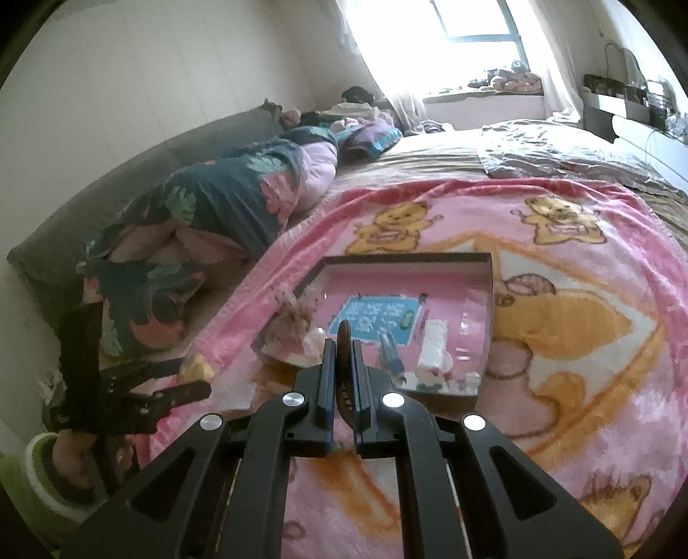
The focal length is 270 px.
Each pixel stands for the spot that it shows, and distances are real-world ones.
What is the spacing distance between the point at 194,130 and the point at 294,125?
0.82 m

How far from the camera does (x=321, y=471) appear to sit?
0.21 meters

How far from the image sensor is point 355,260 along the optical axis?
0.47 metres

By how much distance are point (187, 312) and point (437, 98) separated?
109.45 inches

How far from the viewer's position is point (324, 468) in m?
0.21

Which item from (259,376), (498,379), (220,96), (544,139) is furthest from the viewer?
(220,96)

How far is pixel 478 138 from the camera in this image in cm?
104.8

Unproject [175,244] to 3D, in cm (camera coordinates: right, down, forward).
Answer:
(-47.6, -11.0, 64.2)

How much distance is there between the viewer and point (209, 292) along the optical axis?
66.2cm

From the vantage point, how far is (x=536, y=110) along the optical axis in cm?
161.7

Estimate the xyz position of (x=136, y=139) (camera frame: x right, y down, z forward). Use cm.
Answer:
(-124.0, -86.4, 105.5)

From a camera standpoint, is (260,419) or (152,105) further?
(152,105)

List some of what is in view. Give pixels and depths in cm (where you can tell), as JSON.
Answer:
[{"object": "blue card", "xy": [379, 318], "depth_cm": 36.3}, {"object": "bow", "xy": [297, 313], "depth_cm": 38.8}, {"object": "white packet", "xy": [234, 394], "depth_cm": 31.2}, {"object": "dark brown snap hair clip", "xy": [342, 339]}]

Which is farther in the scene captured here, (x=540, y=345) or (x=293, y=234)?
(x=293, y=234)

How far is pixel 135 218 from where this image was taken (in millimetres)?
507

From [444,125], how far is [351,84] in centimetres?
107.3

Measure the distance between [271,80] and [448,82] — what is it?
1.81 metres

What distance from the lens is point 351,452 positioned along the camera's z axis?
0.734 feet
